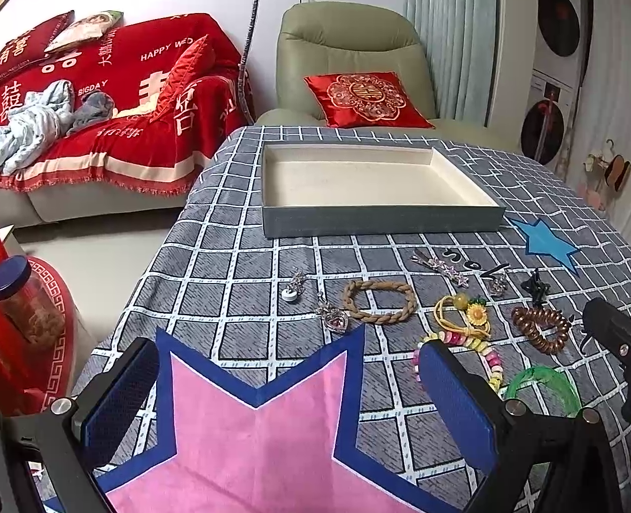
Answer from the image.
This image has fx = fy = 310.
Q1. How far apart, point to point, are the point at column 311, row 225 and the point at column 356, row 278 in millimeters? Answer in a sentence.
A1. Between the point at column 311, row 225 and the point at column 356, row 278, the distance is 73 mm.

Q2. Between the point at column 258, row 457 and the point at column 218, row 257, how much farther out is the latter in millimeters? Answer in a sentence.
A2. How much farther the point at column 218, row 257 is than the point at column 258, row 457 from the camera: 139 mm.

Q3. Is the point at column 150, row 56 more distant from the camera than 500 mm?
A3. yes

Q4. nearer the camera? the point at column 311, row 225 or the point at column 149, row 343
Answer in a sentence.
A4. Looking at the point at column 311, row 225 and the point at column 149, row 343, the camera sits closer to the point at column 149, row 343.

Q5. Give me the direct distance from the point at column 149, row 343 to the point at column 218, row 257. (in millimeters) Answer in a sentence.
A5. The segment joining the point at column 149, row 343 and the point at column 218, row 257 has a length of 195 mm.

